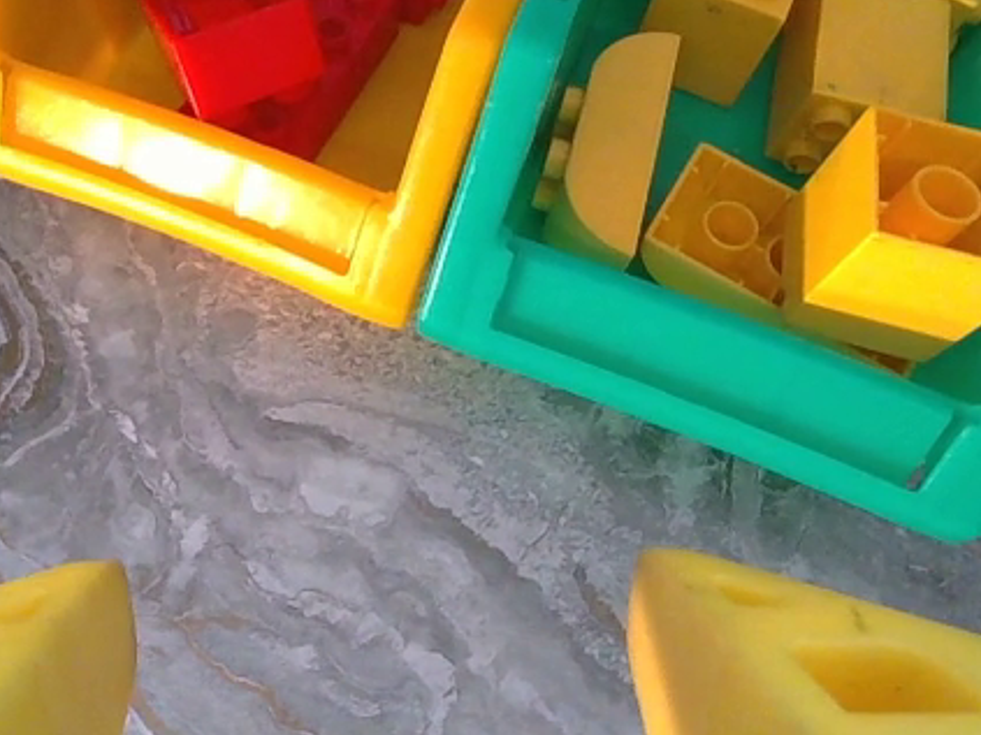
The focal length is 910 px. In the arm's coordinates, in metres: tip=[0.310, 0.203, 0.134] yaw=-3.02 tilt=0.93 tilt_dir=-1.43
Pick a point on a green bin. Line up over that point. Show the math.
Green bin: at (717, 339)
Going straight down, the gripper lands at: (401, 669)
Offset right in the image: about 0.065 m
Offset up in the image: about 0.056 m
Image right, in the arm's axes = (cos(yaw), sin(yaw)) = (cos(-3.02), sin(-3.02)) = (-0.993, -0.121)
Image up, in the arm's axes = (-sin(yaw), cos(yaw)) = (0.121, -0.993)
Move = offset right * image right + offset up * image up = 0.065 * (-0.993, -0.121) + 0.056 * (0.121, -0.993) = (-0.058, -0.063) m
Target = tip + move = (0.310, 0.203) + (-0.058, -0.063) = (0.252, 0.140) m
Length of the move = sqrt((-0.058)^2 + (-0.063)^2) = 0.086 m
Lined up to begin with (within 0.02 m)? 0.086 >= 0.02, so no
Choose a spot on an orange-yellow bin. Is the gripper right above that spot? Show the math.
Orange-yellow bin: at (56, 52)
Going straight down, the gripper lands at: (401, 669)
Offset right in the image: about -0.082 m
Offset up in the image: about 0.143 m
Image right, in the arm's axes = (cos(yaw), sin(yaw)) = (cos(-3.02), sin(-3.02)) = (-0.993, -0.121)
Image up, in the arm's axes = (-sin(yaw), cos(yaw)) = (0.121, -0.993)
Move = offset right * image right + offset up * image up = -0.082 * (-0.993, -0.121) + 0.143 * (0.121, -0.993) = (0.099, -0.132) m
Target = tip + move = (0.310, 0.203) + (0.099, -0.132) = (0.409, 0.071) m
Length of the move = sqrt(0.099^2 + (-0.132)^2) = 0.165 m
Lined up (within 0.02 m)? 0.165 >= 0.02, so no
